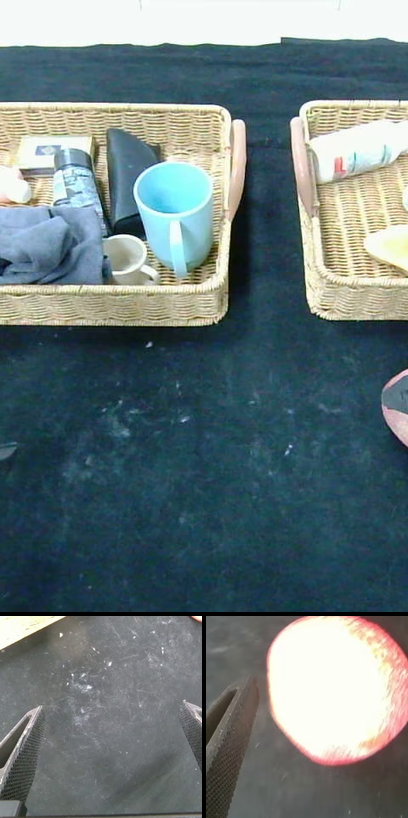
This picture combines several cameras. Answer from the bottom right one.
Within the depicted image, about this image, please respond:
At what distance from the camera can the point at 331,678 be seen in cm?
10.1

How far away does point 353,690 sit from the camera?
10.1 cm

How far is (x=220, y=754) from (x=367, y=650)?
0.063 metres

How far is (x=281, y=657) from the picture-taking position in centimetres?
11.5

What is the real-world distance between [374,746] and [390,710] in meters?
0.017

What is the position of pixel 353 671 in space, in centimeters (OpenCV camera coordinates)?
(1.8, -1.7, 10.0)

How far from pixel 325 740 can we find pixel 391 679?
0.117 feet

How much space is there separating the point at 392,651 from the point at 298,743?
0.057m

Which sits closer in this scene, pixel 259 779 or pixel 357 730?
pixel 357 730

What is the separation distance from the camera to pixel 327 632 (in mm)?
106

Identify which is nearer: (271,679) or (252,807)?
(271,679)

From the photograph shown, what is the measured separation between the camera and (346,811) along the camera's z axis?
0.212 m

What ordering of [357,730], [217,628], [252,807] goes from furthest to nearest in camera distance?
[252,807]
[217,628]
[357,730]

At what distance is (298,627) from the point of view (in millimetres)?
114

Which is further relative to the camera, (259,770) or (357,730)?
(259,770)

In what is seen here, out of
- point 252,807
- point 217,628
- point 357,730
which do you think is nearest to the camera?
point 357,730

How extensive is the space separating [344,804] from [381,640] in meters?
0.140

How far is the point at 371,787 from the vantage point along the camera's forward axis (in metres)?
0.197

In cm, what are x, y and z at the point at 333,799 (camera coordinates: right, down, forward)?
(2.1, 6.2, 20.9)

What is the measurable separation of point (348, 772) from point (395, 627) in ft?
0.338

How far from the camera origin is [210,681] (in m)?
0.178

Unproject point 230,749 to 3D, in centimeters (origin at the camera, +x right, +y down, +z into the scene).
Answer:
(-2.6, 1.1, 10.0)

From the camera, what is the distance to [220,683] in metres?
0.178
